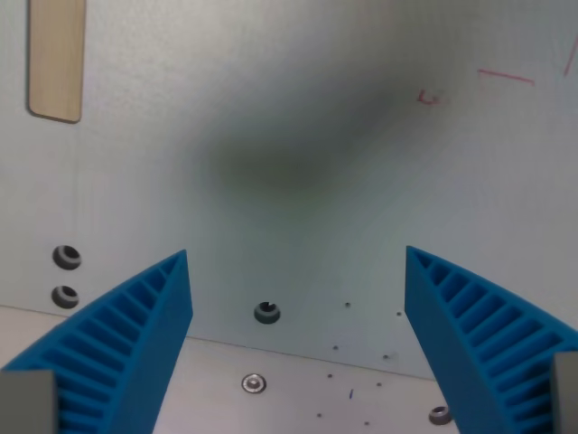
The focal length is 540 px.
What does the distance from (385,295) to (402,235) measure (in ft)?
0.151

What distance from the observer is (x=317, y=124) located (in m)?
0.328

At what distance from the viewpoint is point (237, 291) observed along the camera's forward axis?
375mm

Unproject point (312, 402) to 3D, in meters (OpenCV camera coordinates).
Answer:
(0.016, 0.135, 0.411)

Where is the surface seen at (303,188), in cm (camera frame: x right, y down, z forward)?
(0.7, -2.2, 34.5)

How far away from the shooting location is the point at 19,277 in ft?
1.220

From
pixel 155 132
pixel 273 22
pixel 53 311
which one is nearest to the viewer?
pixel 273 22

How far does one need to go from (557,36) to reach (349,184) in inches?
5.61

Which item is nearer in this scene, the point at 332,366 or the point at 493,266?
the point at 493,266

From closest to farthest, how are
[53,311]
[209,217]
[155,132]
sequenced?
[155,132] < [209,217] < [53,311]

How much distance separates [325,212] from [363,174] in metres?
0.035

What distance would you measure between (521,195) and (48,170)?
296 millimetres

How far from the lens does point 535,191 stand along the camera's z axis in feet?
1.135

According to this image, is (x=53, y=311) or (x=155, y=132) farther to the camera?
(x=53, y=311)

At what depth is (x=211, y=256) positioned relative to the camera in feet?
1.195

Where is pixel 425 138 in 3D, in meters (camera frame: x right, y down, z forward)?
(0.081, -0.051, 0.332)

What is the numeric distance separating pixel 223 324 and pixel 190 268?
0.161 feet

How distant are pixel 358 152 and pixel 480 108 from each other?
7.5 centimetres

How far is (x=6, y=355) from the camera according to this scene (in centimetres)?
39.7

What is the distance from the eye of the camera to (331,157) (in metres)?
0.337

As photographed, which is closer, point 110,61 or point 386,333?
point 110,61

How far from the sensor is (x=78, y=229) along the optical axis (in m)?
0.357

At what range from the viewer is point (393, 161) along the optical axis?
0.338 metres
